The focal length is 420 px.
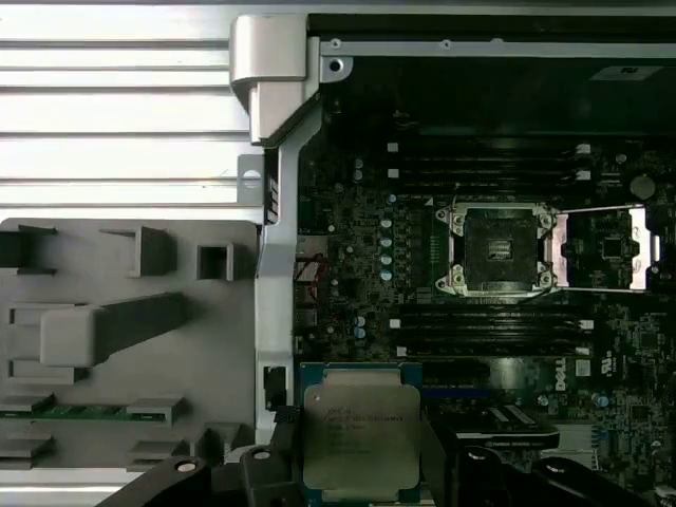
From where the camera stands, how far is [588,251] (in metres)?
0.34

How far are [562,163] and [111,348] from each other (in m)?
0.34

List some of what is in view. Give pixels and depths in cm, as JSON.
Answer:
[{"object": "cpu", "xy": [360, 439], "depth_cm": 15.1}]

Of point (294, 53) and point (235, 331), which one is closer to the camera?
point (294, 53)

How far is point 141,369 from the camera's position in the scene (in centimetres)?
34.9

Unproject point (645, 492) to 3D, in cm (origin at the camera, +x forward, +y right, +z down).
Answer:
(33.4, 24.9, 18.9)

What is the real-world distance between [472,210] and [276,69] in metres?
0.21

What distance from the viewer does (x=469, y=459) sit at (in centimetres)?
10.9

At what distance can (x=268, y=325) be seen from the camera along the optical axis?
0.606ft

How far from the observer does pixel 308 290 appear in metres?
0.32

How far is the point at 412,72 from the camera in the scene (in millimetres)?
216

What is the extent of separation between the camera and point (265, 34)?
18.7 centimetres

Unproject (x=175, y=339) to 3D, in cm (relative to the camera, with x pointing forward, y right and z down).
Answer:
(34.9, -13.4, 6.8)

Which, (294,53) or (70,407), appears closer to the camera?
(294,53)

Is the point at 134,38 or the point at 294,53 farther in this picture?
the point at 134,38

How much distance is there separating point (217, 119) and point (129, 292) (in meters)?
0.16

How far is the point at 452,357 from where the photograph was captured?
33.3cm

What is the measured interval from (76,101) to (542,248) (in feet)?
1.34
